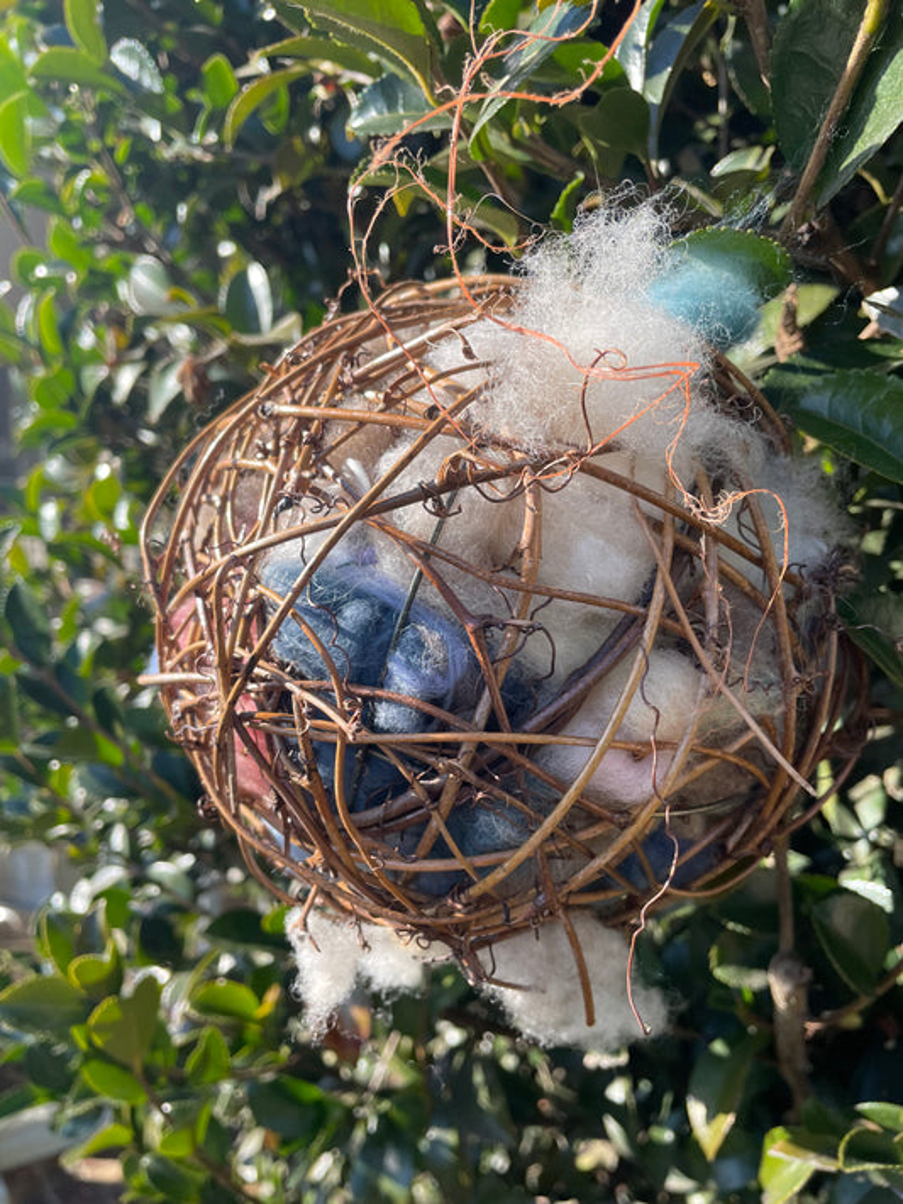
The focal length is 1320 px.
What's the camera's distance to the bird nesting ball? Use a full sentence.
The scene depth at the bird nesting ball is 24.3 cm.

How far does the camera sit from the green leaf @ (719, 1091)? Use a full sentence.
The z-distance from the camera to the green leaf @ (719, 1091) is 33.9 cm.

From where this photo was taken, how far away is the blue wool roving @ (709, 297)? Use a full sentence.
Relative to the camera, the blue wool roving @ (709, 297) sits at a depth of 26.6 cm.

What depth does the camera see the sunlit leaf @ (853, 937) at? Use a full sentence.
The z-distance from the camera to the sunlit leaf @ (853, 937) is 32.1 cm.

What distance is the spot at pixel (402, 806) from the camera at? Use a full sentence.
Seen from the camera, the spot at pixel (402, 806) lies at a depth of 25.8 cm.

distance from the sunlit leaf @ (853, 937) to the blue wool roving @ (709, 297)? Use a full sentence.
The real-world distance between the sunlit leaf @ (853, 937) and the blue wool roving @ (709, 297) is approximately 16.0 cm.

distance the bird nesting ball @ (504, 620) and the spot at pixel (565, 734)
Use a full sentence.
The Euclidean distance from the bird nesting ball @ (504, 620) to the spot at pixel (565, 734) measures 2.7 cm.

